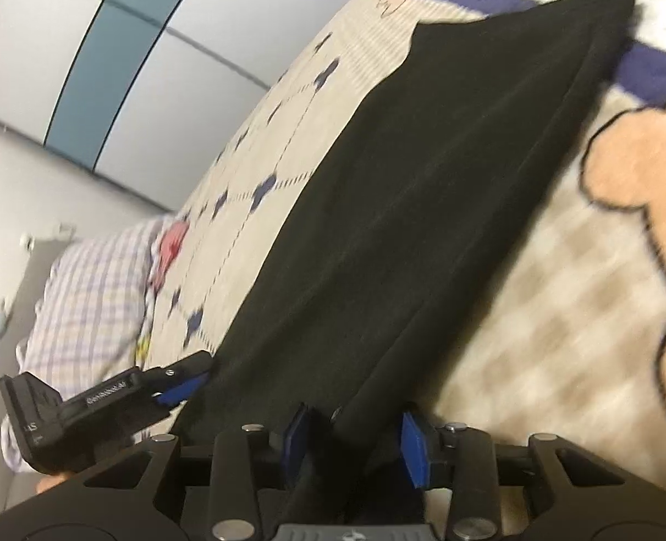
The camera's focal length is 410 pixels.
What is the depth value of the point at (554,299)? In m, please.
about 0.127 m
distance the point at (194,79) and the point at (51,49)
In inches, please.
about 26.7 in
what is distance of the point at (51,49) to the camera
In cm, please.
about 119.8 cm
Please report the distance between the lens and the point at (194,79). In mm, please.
about 1406 mm
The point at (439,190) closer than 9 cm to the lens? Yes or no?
no
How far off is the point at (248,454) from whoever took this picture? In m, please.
about 0.081 m
